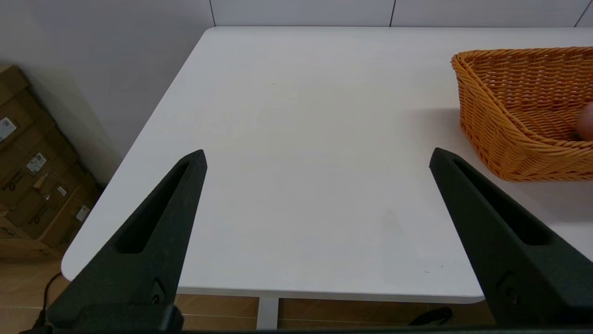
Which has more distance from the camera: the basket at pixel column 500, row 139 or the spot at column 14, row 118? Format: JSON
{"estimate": "spot at column 14, row 118"}
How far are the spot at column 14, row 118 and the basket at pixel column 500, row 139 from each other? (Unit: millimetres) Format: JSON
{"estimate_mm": 1130}
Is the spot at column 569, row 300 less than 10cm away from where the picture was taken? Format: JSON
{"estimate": true}
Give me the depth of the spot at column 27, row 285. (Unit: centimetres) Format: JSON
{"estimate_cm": 98.5}
